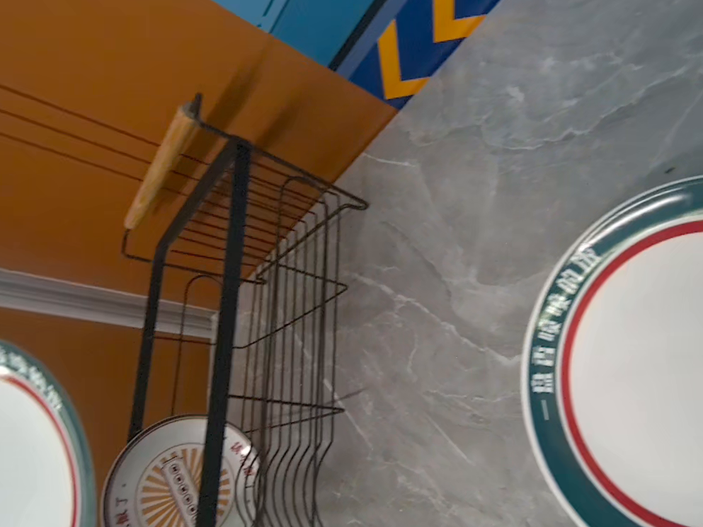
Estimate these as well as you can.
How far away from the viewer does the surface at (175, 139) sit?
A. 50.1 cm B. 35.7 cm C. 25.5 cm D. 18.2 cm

A

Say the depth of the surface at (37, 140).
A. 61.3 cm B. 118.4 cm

A

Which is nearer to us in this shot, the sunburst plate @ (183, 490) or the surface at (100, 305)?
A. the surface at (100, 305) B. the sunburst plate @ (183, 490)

B

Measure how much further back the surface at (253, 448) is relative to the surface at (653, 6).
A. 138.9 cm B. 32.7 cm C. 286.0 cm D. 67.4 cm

B

